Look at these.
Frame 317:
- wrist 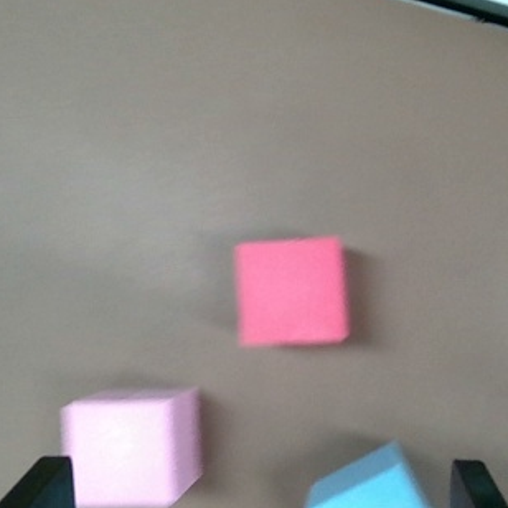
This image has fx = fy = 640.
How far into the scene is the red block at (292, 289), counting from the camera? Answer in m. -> 0.367 m.
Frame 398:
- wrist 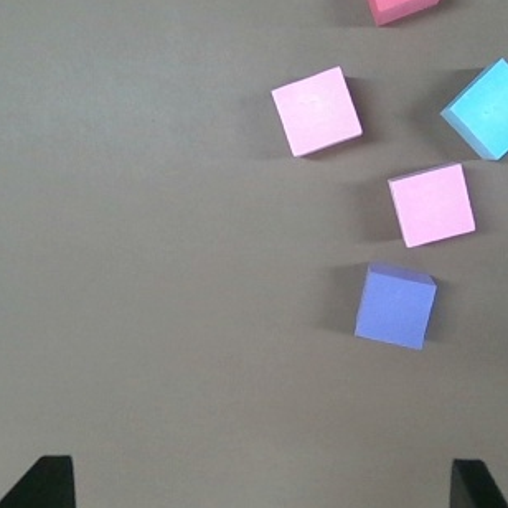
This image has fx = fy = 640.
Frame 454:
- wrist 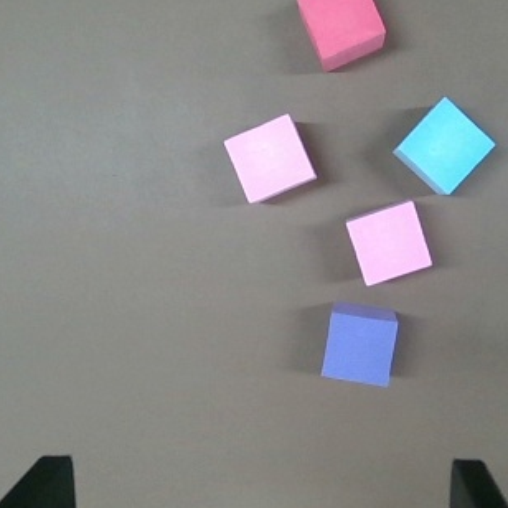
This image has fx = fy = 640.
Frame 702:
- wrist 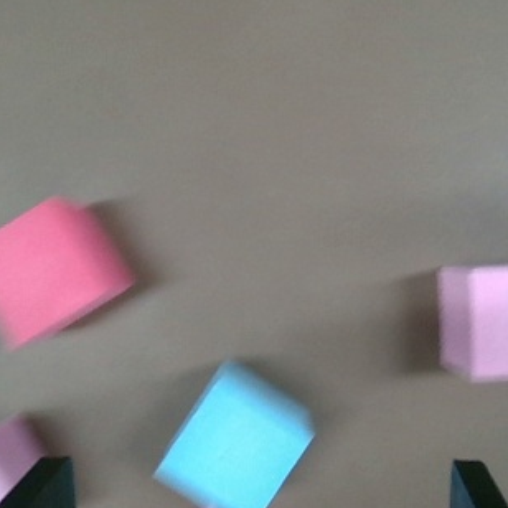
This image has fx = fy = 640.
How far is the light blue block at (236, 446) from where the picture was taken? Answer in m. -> 0.345 m.
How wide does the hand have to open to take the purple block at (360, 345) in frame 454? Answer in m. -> 0.062 m.
